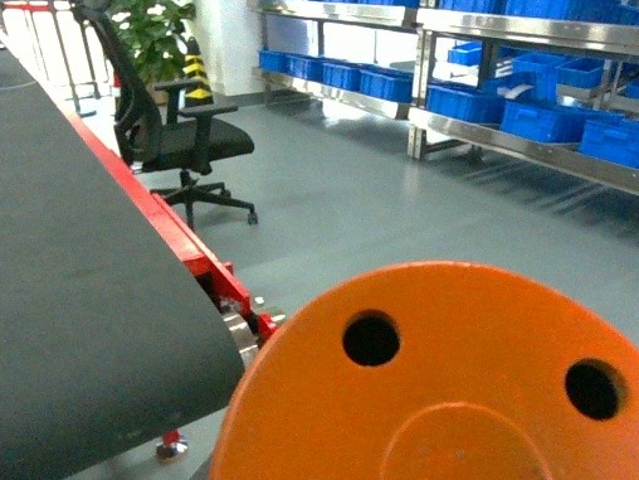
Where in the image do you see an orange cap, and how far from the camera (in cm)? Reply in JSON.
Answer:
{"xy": [468, 430], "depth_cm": 6.6}

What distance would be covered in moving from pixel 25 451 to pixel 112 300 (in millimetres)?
167

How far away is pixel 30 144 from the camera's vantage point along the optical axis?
0.989 meters

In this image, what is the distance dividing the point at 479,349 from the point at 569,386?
16 mm

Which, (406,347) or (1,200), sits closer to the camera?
(406,347)

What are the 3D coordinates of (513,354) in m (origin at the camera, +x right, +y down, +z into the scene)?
(0.028, 0.017, 0.072)

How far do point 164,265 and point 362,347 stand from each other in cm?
53.0

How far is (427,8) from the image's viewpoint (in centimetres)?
296.7

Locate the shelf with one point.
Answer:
(583, 169)

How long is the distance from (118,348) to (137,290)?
94 millimetres

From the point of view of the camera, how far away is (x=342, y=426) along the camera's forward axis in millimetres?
68

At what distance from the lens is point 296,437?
0.220ft

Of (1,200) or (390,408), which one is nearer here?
(390,408)

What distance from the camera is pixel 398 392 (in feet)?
0.229

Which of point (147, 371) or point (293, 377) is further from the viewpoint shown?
point (147, 371)

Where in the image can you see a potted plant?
(154,13)

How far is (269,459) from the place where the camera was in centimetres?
6.6

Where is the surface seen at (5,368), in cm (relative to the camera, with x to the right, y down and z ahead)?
(-26.1, 10.7, 42.2)

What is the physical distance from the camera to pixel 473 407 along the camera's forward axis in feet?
0.223

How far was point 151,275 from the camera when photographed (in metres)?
0.559
